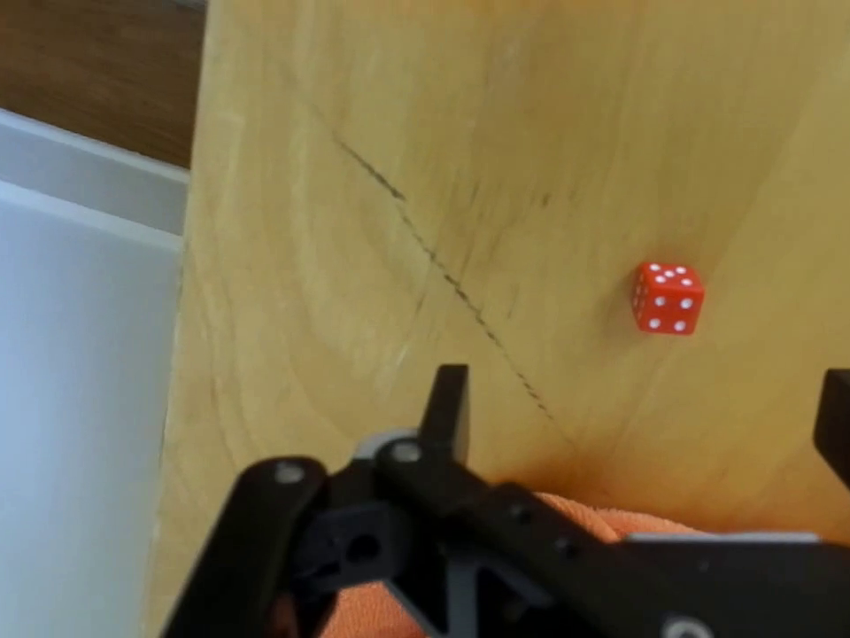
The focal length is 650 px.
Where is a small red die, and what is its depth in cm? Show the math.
Pixel: (668, 299)
Opposite edges: (665, 332), (671, 265)
Apparent size = √((671 - 665)² + (332 - 265)²) = 67 px
Actual size ≈ 1.9 cm
Distance = focal length × actual size / apparent size = 650 × 1.9 / 67 = 18.4 cm
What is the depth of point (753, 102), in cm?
16.7
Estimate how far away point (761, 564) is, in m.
0.090
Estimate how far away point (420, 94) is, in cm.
16.4
